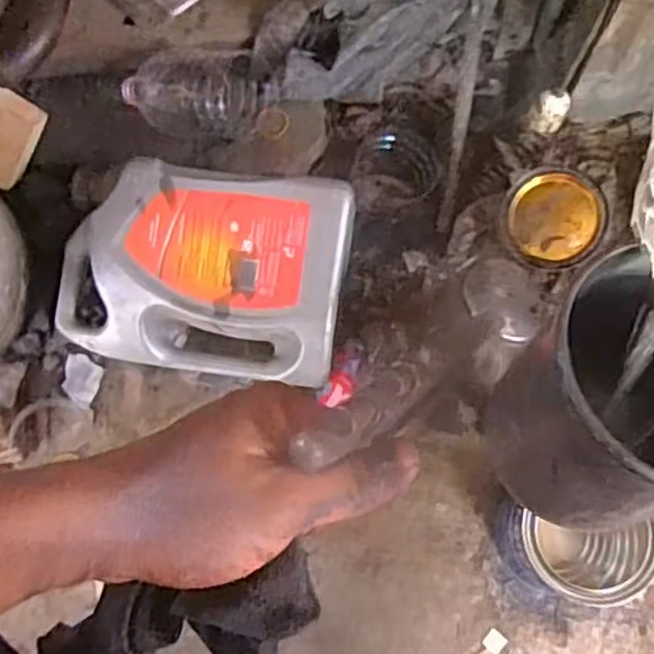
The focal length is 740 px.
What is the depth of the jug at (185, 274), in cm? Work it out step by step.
Endpoints: (65, 251), (341, 289)
Actual span ≈ 27.7 cm
Apparent span = sqrt((341 - 65)^2 + (289 - 251)^2) = 279 px
Distance from the camera = focal length * actual span / apparent span = 740 * 27.7 / 279 = 73.5 cm
